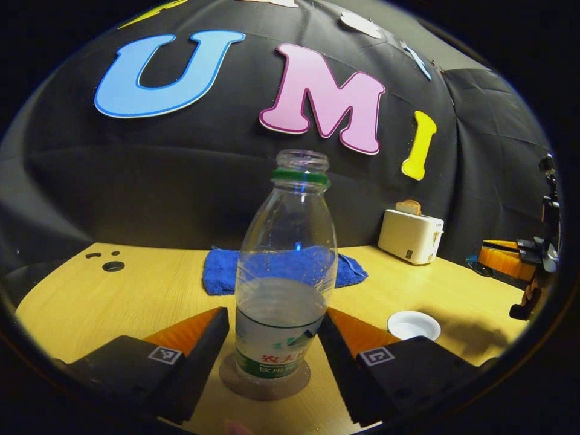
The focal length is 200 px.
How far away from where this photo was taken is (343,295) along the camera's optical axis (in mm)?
334

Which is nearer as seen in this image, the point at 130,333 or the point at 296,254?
the point at 296,254

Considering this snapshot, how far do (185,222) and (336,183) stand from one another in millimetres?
395

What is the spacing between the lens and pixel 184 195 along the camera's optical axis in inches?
14.79

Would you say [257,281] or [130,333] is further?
[130,333]

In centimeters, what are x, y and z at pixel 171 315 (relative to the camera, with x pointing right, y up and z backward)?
(-16.3, -15.6, -20.4)

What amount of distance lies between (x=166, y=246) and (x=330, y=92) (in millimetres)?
601

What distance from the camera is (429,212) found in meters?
0.736

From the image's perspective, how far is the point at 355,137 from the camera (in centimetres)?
46.3

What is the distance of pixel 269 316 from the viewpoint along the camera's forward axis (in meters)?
0.093

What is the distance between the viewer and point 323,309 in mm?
106

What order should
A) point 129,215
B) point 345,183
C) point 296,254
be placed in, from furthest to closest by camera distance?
point 345,183 > point 129,215 > point 296,254

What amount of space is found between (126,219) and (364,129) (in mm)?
664

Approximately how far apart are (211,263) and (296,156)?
339mm

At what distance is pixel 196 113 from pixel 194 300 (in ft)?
1.295

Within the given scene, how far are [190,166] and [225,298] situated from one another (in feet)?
0.976

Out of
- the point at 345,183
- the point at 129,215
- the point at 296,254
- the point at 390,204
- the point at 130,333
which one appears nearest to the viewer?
the point at 296,254

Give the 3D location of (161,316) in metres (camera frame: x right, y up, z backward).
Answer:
(-0.175, -0.157, -0.193)

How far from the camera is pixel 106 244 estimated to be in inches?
13.28

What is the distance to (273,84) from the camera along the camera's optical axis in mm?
334

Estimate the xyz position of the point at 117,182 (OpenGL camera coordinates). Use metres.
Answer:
(-0.379, 0.092, -0.300)

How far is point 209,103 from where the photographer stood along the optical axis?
308 mm
